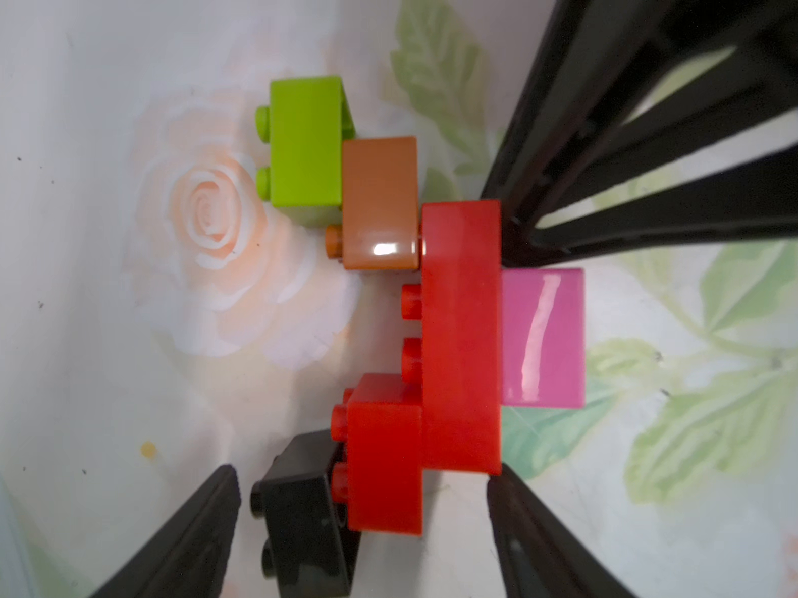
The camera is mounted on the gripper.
**How far the fingers are from the black brick at (x=306, y=535)?**
My estimate: 0.022 metres.

**How far the fingers are from the long red brick at (x=460, y=261)?**
My estimate: 0.063 metres.

**How far the fingers are from the orange-brown brick at (x=379, y=205)?**
My estimate: 0.073 metres.

**How far the fingers are from the lime-green brick at (x=306, y=153)?**
My estimate: 0.090 metres.

**How far the fingers are from the pink brick at (x=542, y=337)?**
My estimate: 0.062 metres.

**How far the fingers are from the square red brick at (x=384, y=456)?**
My estimate: 0.011 metres.

